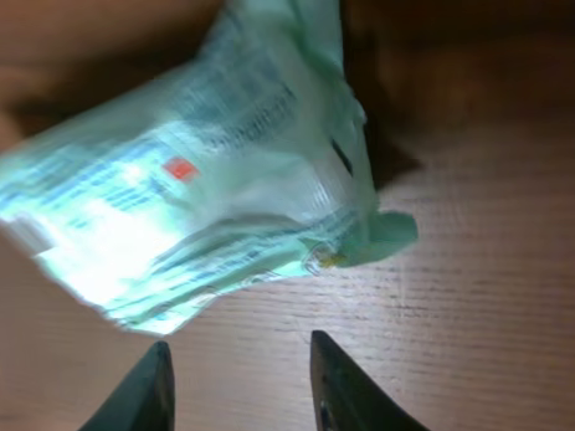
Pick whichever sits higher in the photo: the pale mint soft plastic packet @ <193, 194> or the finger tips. The pale mint soft plastic packet @ <193, 194>
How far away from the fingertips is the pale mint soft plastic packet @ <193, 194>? About 0.042 m
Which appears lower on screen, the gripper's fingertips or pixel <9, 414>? Pixel <9, 414>
